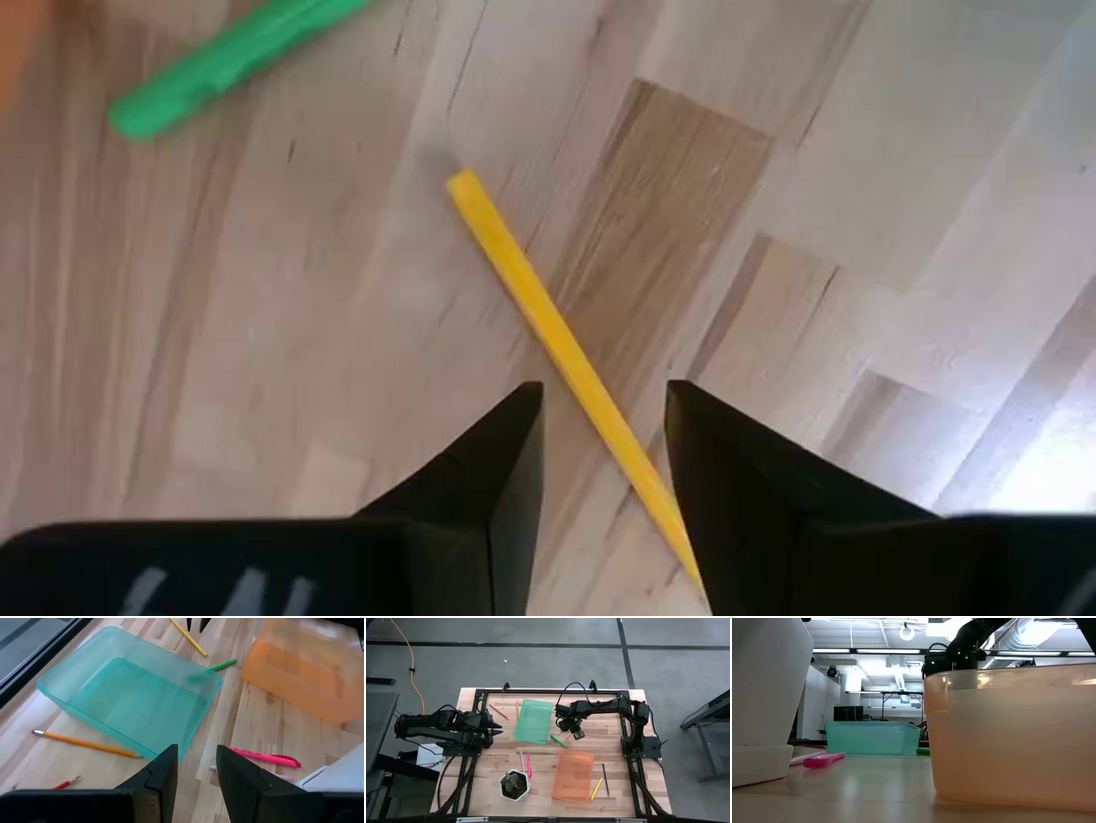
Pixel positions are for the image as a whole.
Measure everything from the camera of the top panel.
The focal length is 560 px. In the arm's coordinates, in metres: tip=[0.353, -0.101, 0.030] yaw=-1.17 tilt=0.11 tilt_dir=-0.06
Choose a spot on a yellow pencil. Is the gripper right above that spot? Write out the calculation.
Yellow pencil: pixel (574, 366)
Going straight down, the gripper lands at: (591, 341)
Gap right in the picture ≈ -0.005 m
Gap up in the picture ≈ -0.006 m
Picture right, in the arm's axes = (cos(yaw), sin(yaw)) = (cos(-1.17), sin(-1.17)) = (0.390, -0.921)
Picture up, in the arm's axes = (-sin(yaw), cos(yaw)) = (0.921, 0.390)
Move = gap right × picture right + gap up × picture up = -0.005 × (0.390, -0.921) + (-0.006) × (0.921, 0.390) = (-0.007, 0.002) m
New position = tip + move = (0.353, -0.101) + (-0.007, 0.002) = (0.346, -0.099) m
Length of the move = √((-0.007)² + 0.002²) = 0.007 m
Lined up (within 0.02 m)? 0.007 < 0.02, so yes
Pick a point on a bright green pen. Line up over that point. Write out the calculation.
Bright green pen: pixel (242, 67)
Going straight down, the gripper lands at: (591, 341)
Gap right in the picture ≈ -0.079 m
Gap up in the picture ≈ 0.066 m
Picture right, in the arm's axes = (cos(yaw), sin(yaw)) = (cos(-1.17), sin(-1.17)) = (0.390, -0.921)
Picture up, in the arm's axes = (-sin(yaw), cos(yaw)) = (0.921, 0.390)
Move = gap right × picture right + gap up × picture up = -0.079 × (0.390, -0.921) + 0.066 × (0.921, 0.390) = (0.030, 0.098) m
New position = tip + move = (0.353, -0.101) + (0.030, 0.098) = (0.383, -0.003) m
Length of the move = √(0.030² + 0.098²) = 0.102 m
Lined up before moving (within 0.02 m)? 0.102 ≥ 0.02, so no
